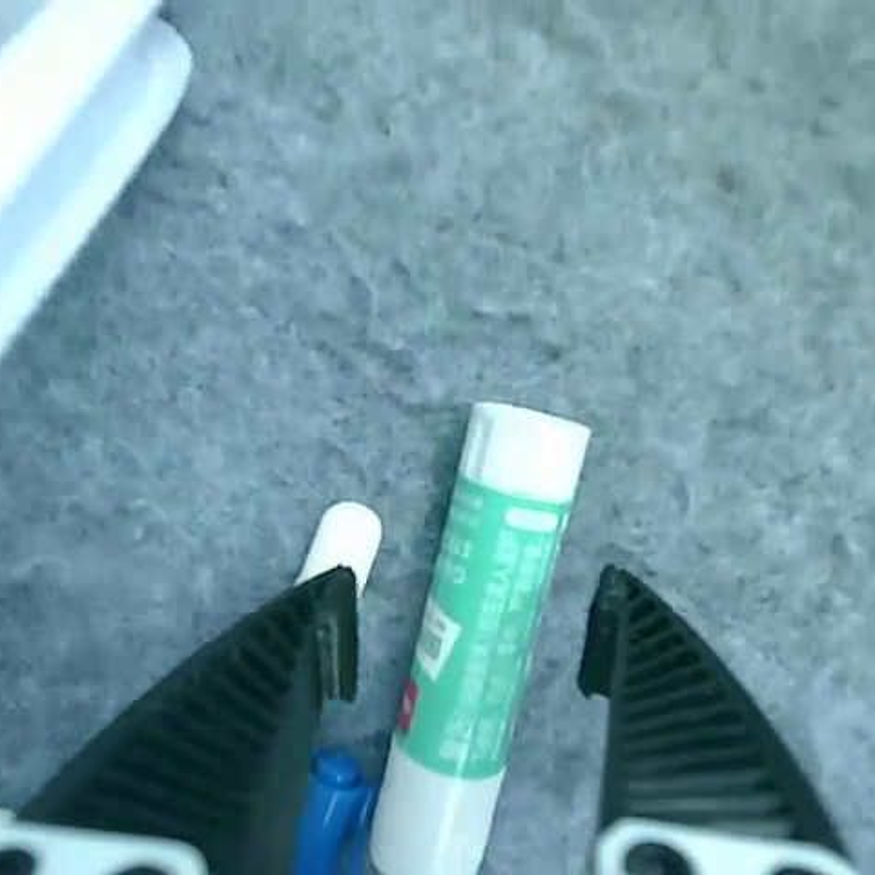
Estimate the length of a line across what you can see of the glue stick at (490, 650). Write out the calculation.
Physical size ≈ 1.9 cm
Opposite edges: (420, 632), (530, 660)
Size in pixels = √((530 − 420)² + (660 − 632)²) = 114 px
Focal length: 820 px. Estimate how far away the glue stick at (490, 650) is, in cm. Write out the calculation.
Distance from the camera = focal length × physical size ÷ size in pixels = 820 × 1.9 ÷ 114 = 13.7 cm
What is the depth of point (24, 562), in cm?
15.2
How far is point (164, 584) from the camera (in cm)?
15.1
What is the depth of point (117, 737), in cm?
8.7
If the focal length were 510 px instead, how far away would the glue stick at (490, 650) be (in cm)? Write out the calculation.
Distance from the camera = focal length × physical size ÷ size in pixels = 510 × 1.9 ÷ 114 = 8.5 cm
